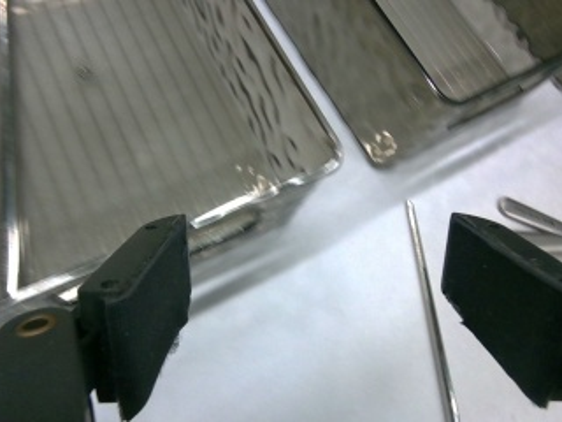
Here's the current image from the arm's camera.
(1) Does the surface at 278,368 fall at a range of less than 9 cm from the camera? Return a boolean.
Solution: False
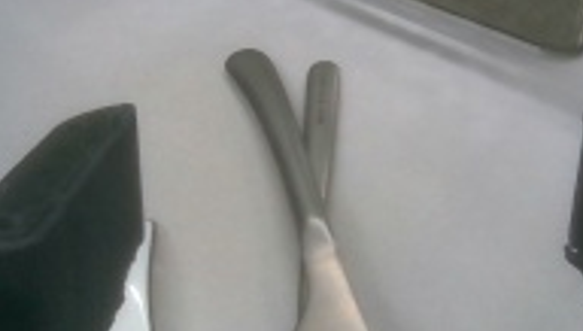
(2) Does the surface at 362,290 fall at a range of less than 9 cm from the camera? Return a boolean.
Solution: False
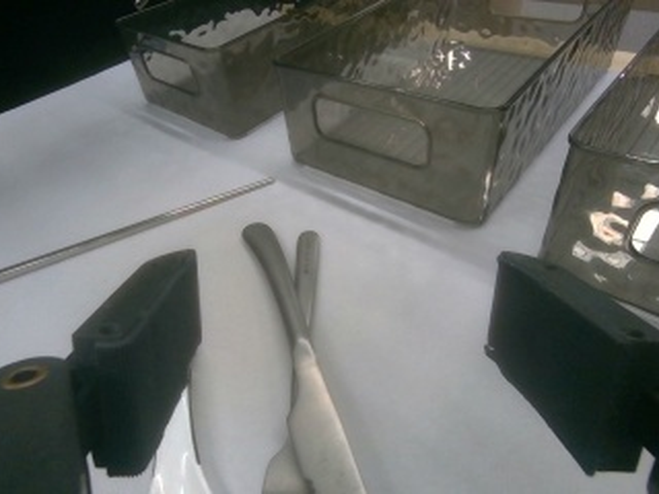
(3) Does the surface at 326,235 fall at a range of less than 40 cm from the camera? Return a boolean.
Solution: True
